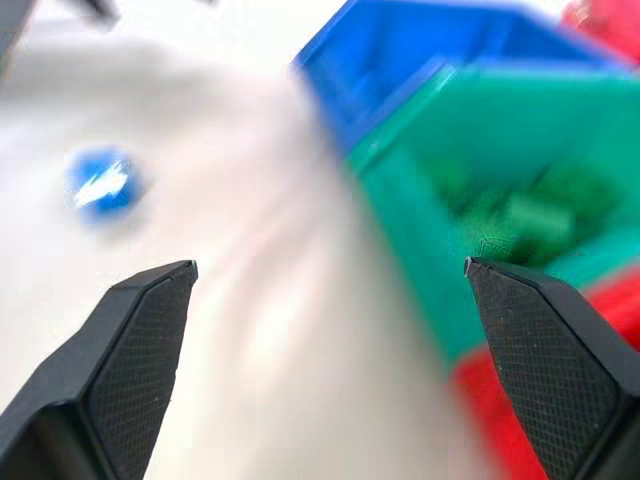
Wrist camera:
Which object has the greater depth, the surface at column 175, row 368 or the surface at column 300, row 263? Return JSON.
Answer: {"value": "surface at column 300, row 263"}
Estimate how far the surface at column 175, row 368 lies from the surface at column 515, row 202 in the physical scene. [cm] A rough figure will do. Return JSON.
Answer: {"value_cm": 18}
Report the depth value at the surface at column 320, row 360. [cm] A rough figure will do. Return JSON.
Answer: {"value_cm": 17}
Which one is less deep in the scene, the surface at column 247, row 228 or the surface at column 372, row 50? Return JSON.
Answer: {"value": "surface at column 247, row 228"}
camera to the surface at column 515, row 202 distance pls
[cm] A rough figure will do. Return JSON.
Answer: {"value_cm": 20}
